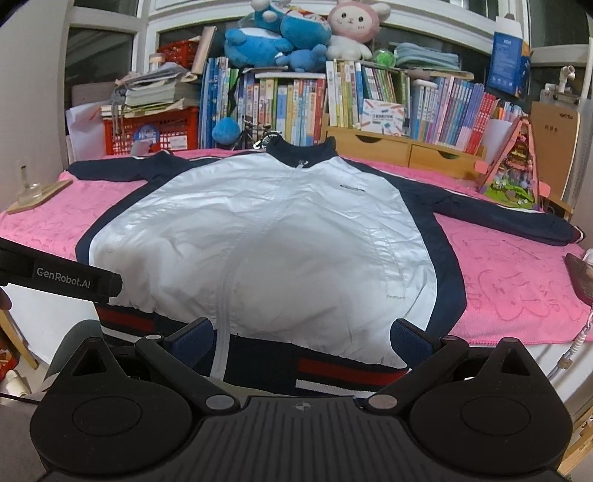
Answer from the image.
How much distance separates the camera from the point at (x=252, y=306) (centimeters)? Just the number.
22.9
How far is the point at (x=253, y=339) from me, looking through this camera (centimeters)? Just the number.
23.9
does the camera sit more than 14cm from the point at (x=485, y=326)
yes
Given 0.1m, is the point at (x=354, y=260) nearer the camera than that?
no
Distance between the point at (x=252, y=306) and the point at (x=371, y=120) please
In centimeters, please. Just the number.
64.3
